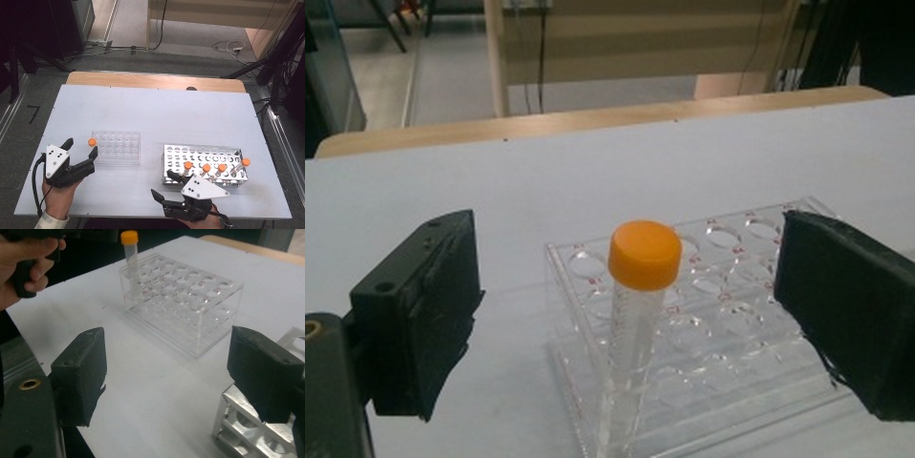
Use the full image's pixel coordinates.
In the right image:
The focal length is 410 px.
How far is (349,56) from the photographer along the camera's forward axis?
2.863 meters

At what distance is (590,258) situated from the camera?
0.625 feet

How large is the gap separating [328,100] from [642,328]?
157.1 centimetres

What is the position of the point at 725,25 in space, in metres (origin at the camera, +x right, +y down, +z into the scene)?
(0.442, -0.784, 1.616)

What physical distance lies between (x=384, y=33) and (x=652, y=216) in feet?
13.106

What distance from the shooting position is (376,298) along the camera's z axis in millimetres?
62

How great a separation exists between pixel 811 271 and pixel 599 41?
5.229 feet

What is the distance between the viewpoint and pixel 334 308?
0.783 feet

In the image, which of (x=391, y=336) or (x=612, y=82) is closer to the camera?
(x=391, y=336)

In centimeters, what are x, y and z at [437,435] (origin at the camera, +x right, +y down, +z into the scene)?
(-8.0, 9.7, 18.7)

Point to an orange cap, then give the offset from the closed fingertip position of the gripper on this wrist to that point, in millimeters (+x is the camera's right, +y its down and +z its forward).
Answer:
(647, 255), offset (7, 1, 4)

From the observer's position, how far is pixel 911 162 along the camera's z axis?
1.451 feet

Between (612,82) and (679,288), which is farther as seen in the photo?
(612,82)

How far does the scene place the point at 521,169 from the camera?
0.382m

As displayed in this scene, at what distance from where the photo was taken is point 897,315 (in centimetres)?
7.4

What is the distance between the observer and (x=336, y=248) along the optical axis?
10.97 inches

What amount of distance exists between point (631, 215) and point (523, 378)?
165mm

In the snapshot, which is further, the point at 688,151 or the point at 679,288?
the point at 688,151
